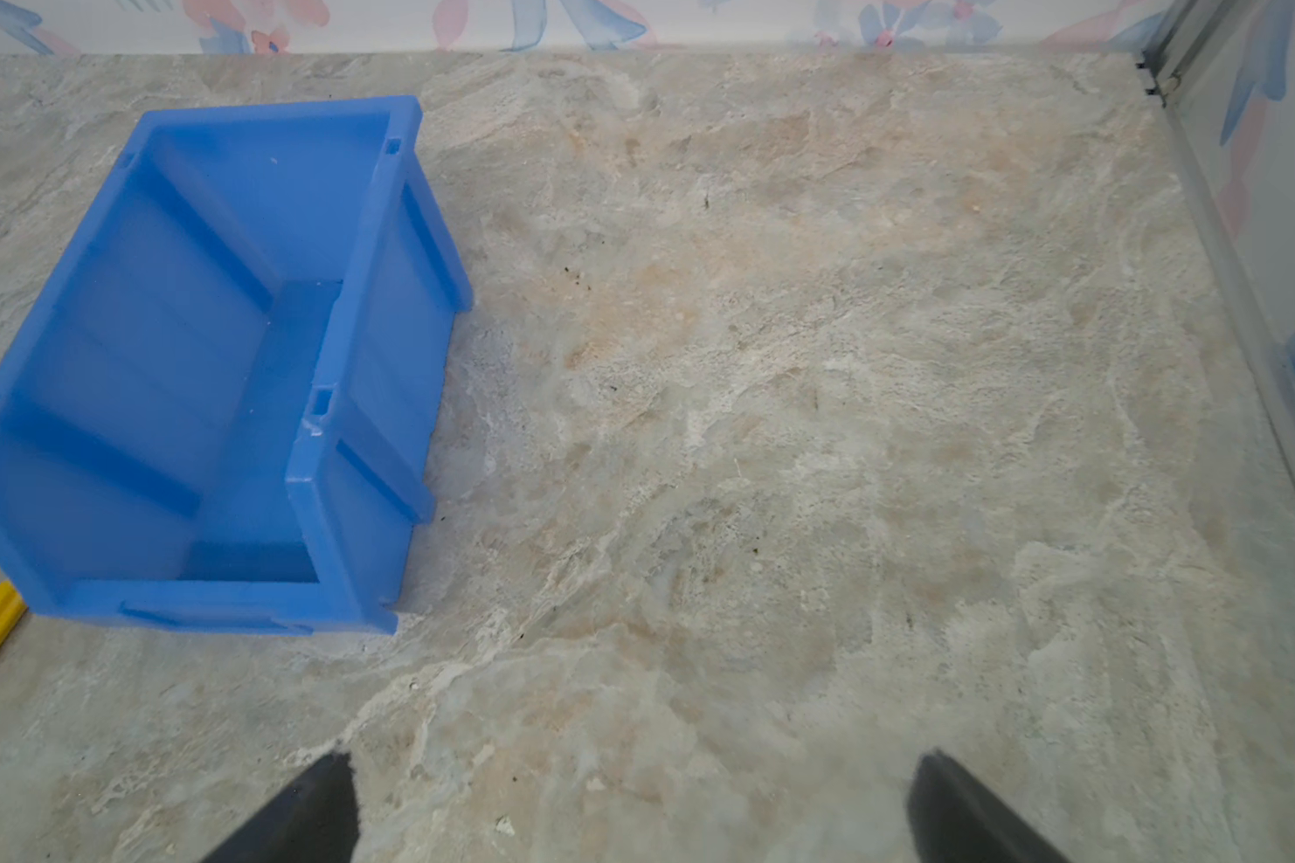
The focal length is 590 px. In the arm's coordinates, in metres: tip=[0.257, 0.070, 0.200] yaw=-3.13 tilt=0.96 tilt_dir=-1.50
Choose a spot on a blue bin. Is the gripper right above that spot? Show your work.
Blue bin: pixel (181, 475)
Going straight down, the gripper lands at: (670, 783)
Error right in the image: about -0.266 m
Error up in the image: about 0.141 m
Image right, in the arm's axes = (cos(yaw), sin(yaw)) = (cos(-3.13), sin(-3.13)) = (-1.000, -0.012)
Image up, in the arm's axes = (-sin(yaw), cos(yaw)) = (0.012, -1.000)
Move = error right * image right + error up * image up = -0.266 * (-1.000, -0.012) + 0.141 * (0.012, -1.000) = (0.268, -0.138) m
New position = tip + move = (0.257, 0.070) + (0.268, -0.138) = (0.525, -0.068) m
Distance to move = sqrt(0.268^2 + (-0.138)^2) = 0.301 m
Lined up (within 0.02 m)? 0.301 >= 0.02, so no
